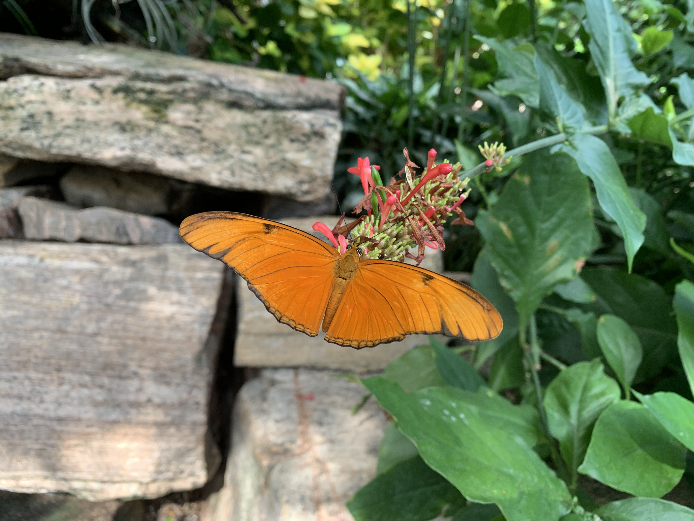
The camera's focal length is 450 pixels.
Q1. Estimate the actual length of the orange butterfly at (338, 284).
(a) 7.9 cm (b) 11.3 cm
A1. (a)

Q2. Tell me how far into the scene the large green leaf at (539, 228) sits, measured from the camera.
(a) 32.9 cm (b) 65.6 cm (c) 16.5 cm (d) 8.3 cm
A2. (c)

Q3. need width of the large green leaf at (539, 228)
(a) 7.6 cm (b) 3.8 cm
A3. (b)

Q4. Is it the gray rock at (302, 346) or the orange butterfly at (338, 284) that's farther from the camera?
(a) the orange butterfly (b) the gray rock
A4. (b)

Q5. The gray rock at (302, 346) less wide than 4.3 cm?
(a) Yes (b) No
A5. (b)

